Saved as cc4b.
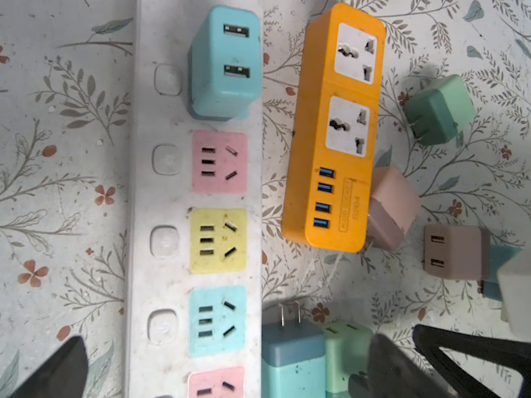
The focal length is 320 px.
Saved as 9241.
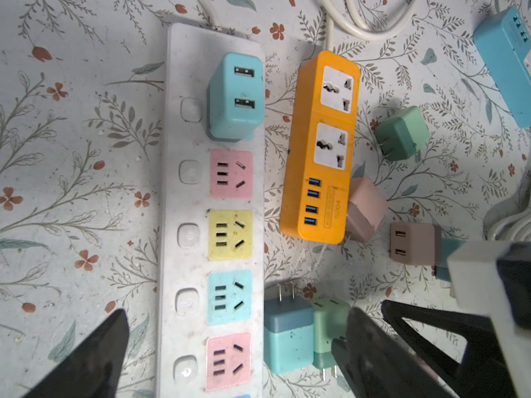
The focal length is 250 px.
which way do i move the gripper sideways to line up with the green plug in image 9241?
right
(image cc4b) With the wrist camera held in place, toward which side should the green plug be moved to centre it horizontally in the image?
left
